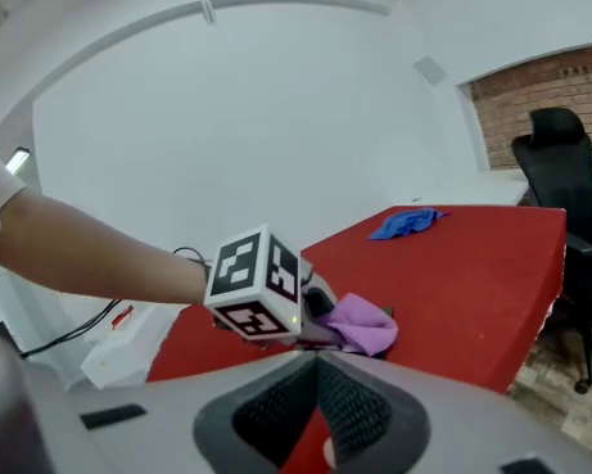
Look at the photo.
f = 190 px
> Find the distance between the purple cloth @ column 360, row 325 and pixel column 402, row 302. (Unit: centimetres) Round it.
13 centimetres
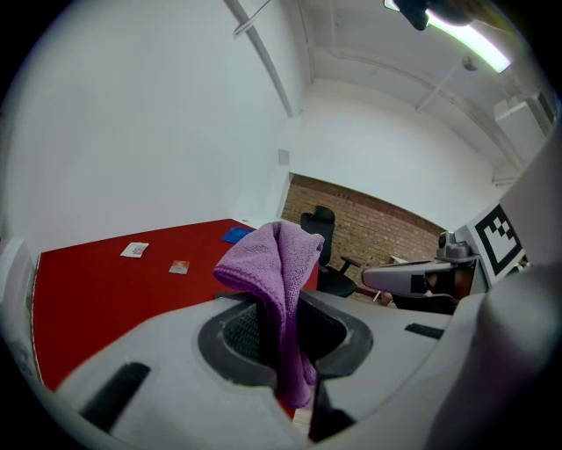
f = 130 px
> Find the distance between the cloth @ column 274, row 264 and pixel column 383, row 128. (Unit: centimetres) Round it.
238 centimetres
